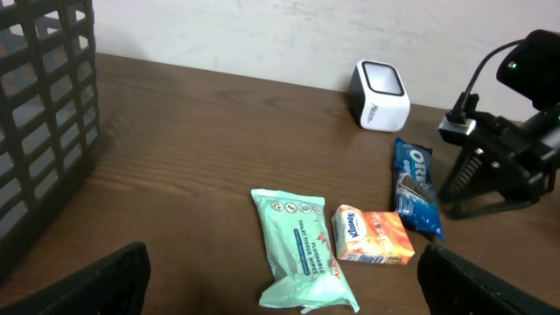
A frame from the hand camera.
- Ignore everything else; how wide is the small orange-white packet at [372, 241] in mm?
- 52 mm
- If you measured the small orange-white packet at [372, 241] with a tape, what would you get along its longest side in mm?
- 74 mm
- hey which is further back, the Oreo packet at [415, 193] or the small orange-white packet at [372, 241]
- the Oreo packet
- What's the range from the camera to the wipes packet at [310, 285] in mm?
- 230 mm
